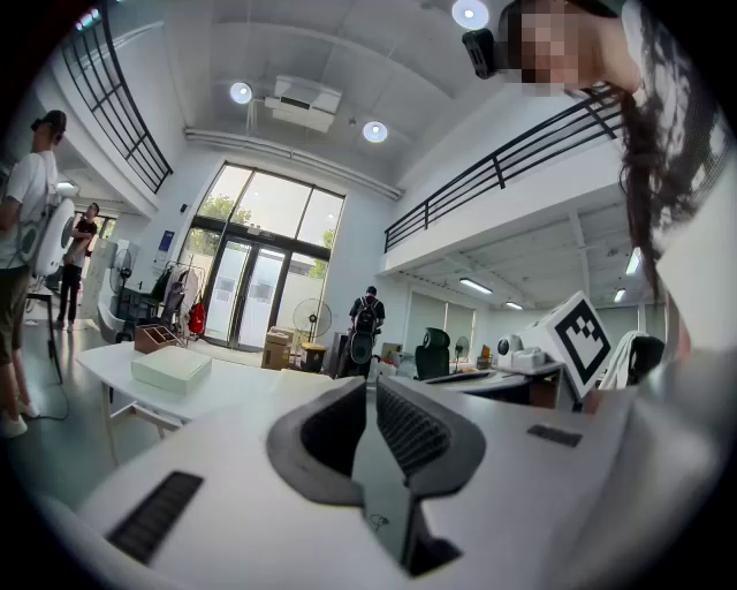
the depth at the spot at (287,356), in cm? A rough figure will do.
The spot at (287,356) sits about 278 cm away.
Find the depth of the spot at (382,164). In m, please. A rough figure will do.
4.46 m or so.
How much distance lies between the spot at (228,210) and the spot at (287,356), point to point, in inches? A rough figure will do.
Around 143 in.
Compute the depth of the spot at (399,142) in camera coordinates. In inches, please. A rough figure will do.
The camera is 143 in from the spot at (399,142).
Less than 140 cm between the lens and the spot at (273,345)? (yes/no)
no
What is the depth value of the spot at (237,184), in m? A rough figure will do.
About 3.32 m from the camera.
